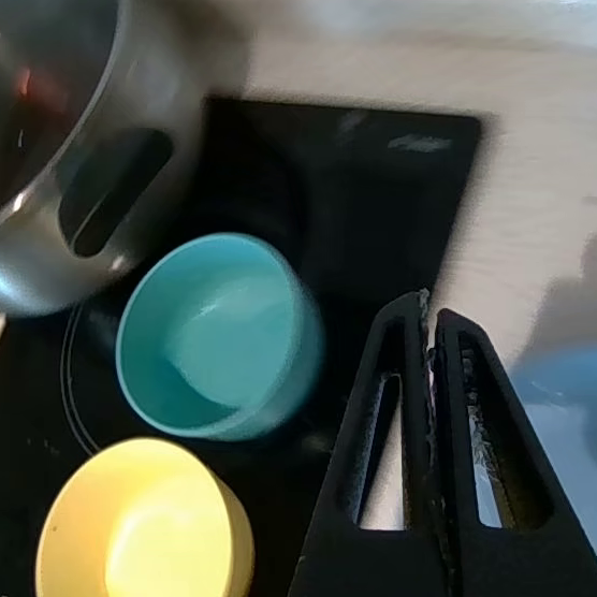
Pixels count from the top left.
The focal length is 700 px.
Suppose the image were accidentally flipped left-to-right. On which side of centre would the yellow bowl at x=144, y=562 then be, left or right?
Right.
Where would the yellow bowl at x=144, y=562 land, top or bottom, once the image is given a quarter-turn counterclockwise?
Bottom.
